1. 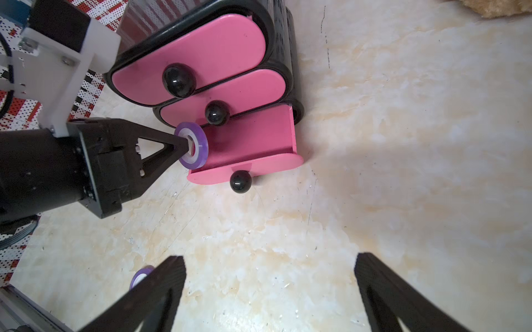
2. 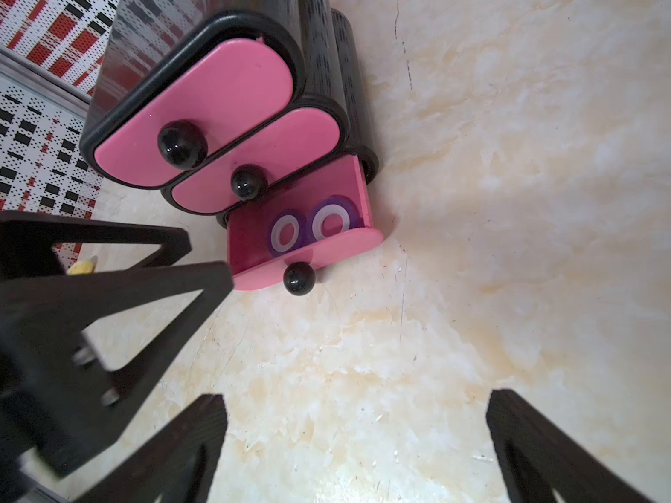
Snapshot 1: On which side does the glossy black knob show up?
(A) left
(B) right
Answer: A
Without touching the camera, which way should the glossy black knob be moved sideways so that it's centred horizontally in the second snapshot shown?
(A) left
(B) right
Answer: B
